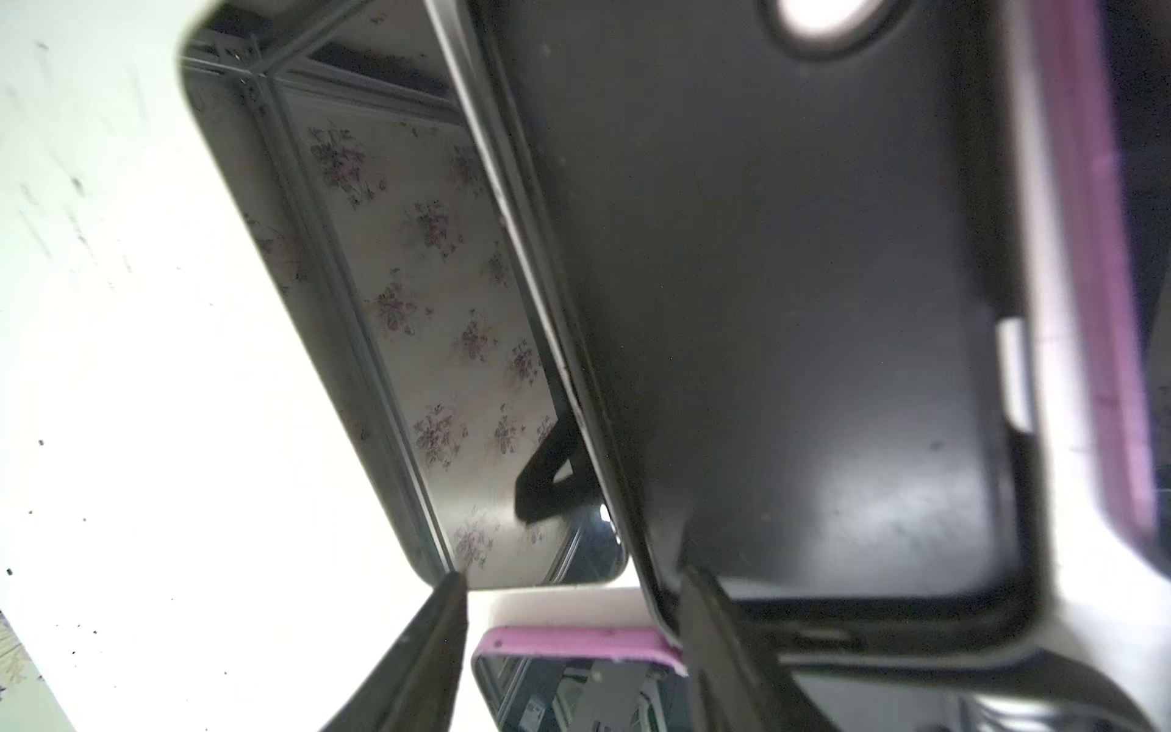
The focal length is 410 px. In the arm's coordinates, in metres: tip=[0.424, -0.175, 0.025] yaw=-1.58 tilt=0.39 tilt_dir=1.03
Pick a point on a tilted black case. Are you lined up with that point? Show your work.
Tilted black case: at (760, 318)
Where the gripper would land: (591, 556)
Error right in the image ≈ 0.033 m
Error up in the image ≈ 0.061 m
Image right, in the arm's axes = (cos(yaw), sin(yaw)) = (cos(-1.58), sin(-1.58)) = (-0.009, -1.000)
Image up, in the arm's axes = (-sin(yaw), cos(yaw)) = (1.000, -0.009)
Move = error right × image right + error up × image up = 0.033 × (-0.009, -1.000) + 0.061 × (1.000, -0.009) = (0.061, -0.034) m
New position = tip + move = (0.424, -0.175) + (0.061, -0.034) = (0.485, -0.209) m
Length of the move = √(0.061² + (-0.034)²) = 0.070 m
Lined up (within 0.02 m)? 0.070 ≥ 0.02, so no
